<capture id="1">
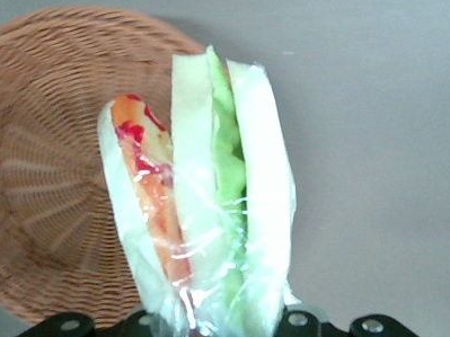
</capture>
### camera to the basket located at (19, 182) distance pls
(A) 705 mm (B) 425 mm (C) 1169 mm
B

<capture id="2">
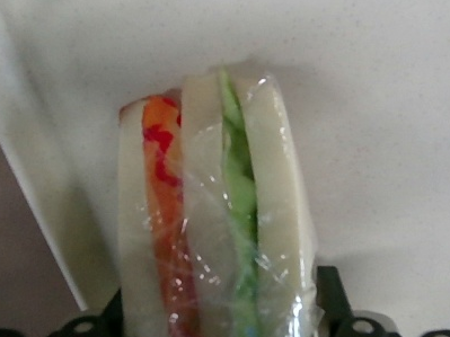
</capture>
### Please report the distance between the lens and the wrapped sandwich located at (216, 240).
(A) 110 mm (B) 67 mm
A

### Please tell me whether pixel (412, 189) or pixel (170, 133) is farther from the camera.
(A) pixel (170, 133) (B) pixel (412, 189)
B

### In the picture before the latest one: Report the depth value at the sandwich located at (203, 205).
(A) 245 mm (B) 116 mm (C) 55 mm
B

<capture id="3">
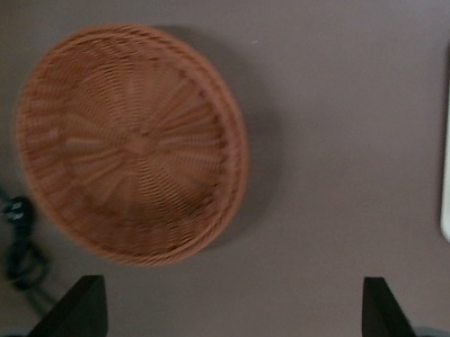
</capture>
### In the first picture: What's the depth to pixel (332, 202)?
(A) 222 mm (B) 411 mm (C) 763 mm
B

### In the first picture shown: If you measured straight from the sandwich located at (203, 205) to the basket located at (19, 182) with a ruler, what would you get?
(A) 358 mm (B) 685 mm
A

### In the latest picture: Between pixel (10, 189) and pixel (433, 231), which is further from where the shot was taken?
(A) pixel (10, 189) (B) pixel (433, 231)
A

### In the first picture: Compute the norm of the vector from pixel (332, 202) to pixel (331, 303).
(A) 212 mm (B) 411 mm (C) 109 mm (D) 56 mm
C

